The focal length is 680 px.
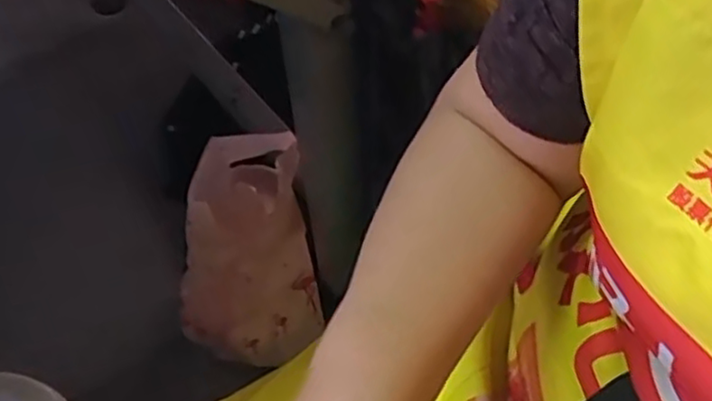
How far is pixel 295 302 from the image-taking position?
0.965 m

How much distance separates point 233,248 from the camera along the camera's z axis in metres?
0.839

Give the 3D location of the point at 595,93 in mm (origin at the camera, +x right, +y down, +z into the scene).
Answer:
(99, -44, 281)

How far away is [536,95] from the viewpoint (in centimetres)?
29.6

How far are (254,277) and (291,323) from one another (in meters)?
0.121

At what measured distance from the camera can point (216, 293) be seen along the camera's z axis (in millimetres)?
883

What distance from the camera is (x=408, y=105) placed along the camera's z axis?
1.300 m

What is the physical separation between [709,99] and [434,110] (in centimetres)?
16.7

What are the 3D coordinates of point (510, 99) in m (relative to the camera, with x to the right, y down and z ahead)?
(0.070, -0.046, 0.309)

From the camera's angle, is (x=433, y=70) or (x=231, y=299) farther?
(x=433, y=70)

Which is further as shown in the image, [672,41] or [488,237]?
[488,237]

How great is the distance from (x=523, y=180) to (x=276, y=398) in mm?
230

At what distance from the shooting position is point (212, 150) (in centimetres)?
85.8

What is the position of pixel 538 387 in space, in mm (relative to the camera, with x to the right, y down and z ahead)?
(94, 96, 350)

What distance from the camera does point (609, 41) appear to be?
261 mm

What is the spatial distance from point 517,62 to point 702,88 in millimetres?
99

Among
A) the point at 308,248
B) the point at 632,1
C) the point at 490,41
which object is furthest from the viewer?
the point at 308,248

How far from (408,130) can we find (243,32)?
36.5 cm

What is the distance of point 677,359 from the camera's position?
0.237 metres

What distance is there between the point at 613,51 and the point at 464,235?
0.093 m

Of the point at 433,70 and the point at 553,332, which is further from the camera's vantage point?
the point at 433,70

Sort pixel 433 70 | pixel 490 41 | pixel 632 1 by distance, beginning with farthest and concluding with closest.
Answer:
pixel 433 70, pixel 490 41, pixel 632 1

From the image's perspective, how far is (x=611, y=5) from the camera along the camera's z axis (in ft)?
0.822
